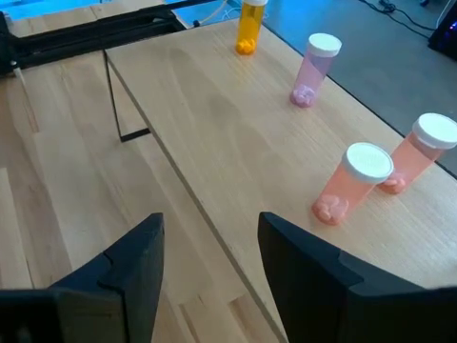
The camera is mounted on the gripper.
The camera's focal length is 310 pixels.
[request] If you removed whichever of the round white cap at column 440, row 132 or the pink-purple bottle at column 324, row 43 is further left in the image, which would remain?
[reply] the round white cap
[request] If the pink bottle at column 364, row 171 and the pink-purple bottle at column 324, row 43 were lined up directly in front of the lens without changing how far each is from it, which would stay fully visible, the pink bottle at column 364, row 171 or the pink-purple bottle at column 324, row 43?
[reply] the pink bottle
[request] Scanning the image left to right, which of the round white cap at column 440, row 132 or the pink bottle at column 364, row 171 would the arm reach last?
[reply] the round white cap
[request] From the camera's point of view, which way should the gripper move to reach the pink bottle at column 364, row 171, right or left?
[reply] right
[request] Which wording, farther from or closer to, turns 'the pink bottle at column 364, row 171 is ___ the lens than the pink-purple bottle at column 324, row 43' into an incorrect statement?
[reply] farther from
